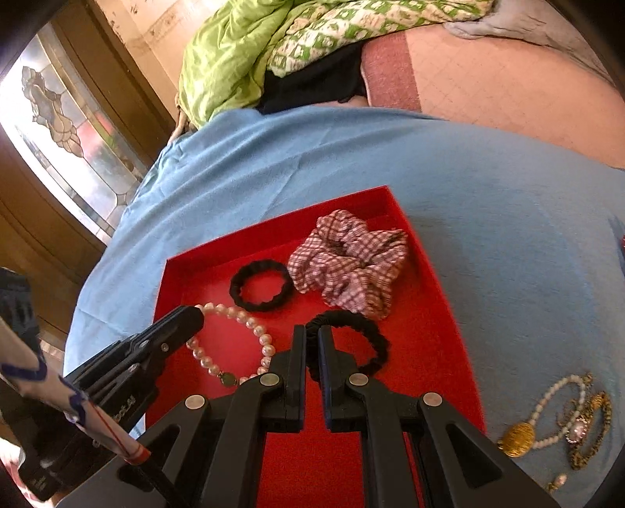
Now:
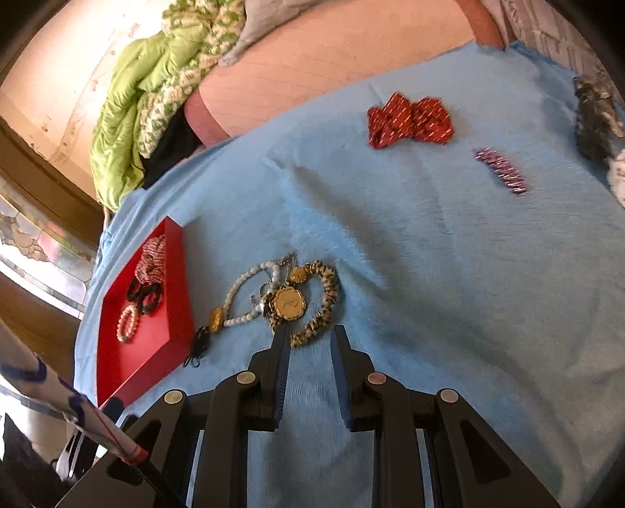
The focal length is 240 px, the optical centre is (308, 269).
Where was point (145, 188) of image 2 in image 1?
[263, 112]
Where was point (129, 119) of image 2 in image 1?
[275, 20]
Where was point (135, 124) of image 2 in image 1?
[279, 30]
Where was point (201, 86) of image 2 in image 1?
[410, 35]
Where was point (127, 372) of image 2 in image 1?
hidden
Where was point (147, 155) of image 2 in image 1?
[281, 73]
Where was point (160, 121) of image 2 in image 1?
[331, 41]
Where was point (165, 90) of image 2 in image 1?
[357, 9]
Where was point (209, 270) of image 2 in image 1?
[497, 348]
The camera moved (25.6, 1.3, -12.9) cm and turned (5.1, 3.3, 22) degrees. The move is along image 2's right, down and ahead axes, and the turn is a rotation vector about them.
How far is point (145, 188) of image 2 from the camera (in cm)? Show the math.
In image 1: (263, 112)
Lens distortion: too large to triangulate
Depth ≈ 56.8 cm
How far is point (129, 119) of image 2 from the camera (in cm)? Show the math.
In image 1: (275, 20)
Lens distortion: too large to triangulate
Depth ≈ 45.8 cm
